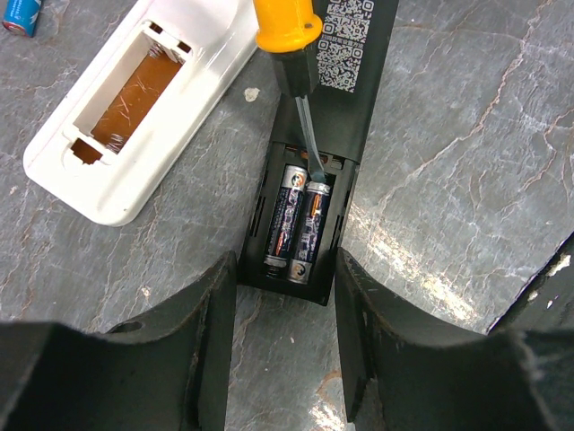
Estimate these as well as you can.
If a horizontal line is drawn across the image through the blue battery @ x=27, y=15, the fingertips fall below it.
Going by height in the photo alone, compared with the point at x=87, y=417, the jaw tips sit higher.
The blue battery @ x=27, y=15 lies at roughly 6 inches from the camera.
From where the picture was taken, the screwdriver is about 4 inches away.
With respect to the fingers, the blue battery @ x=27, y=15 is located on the left.
